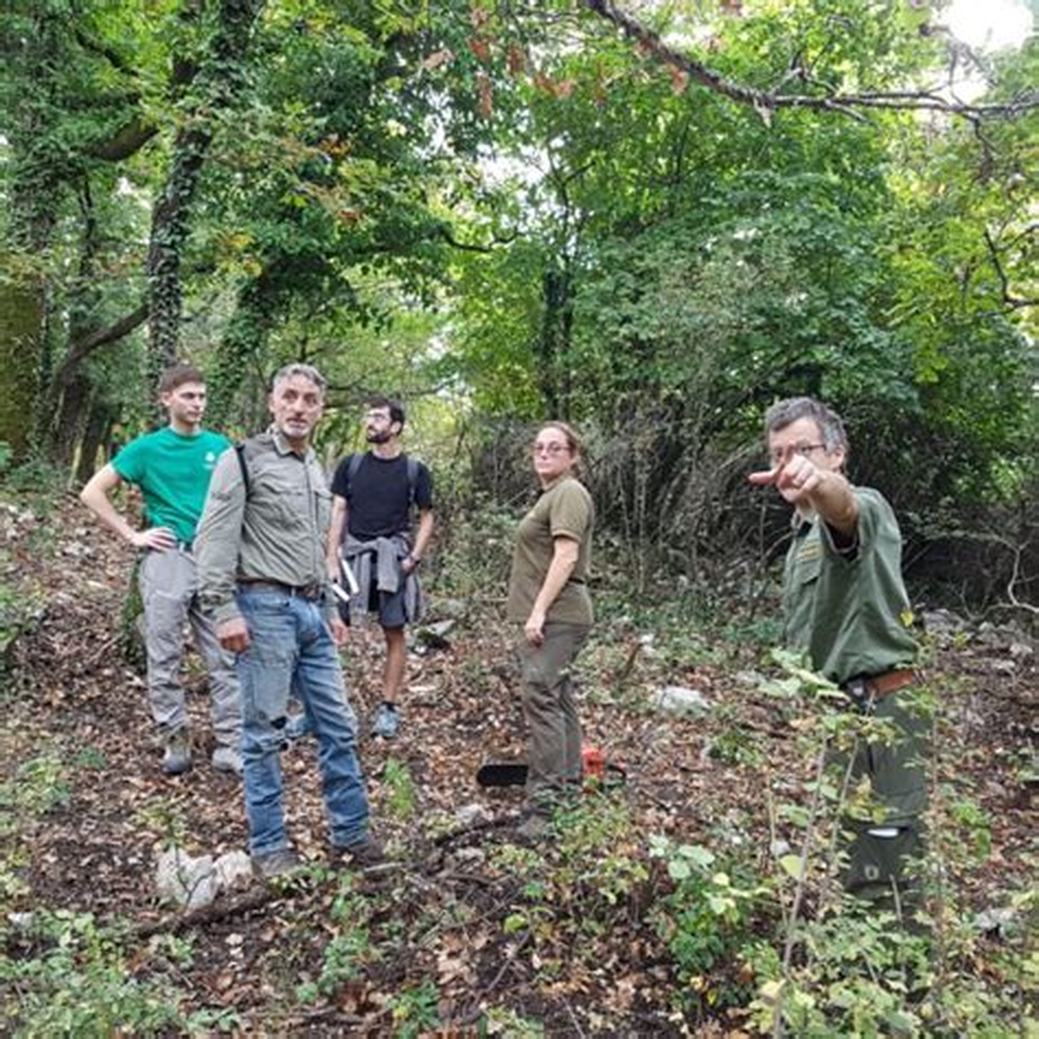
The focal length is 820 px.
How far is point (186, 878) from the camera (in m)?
3.588
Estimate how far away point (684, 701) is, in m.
5.617
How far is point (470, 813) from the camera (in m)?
4.244
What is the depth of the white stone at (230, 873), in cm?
366.4
